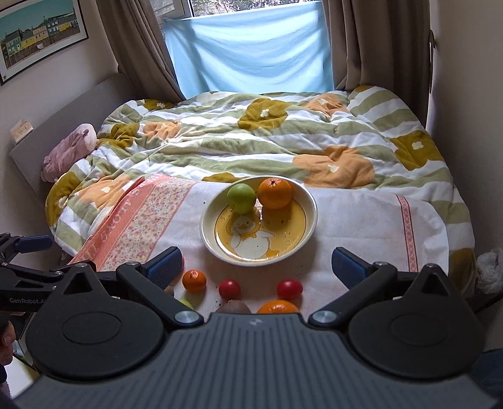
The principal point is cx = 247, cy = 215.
**camera frame is x forward, y right, z down. where is the green apple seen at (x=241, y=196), in millimeters?**
(413, -21, 6)

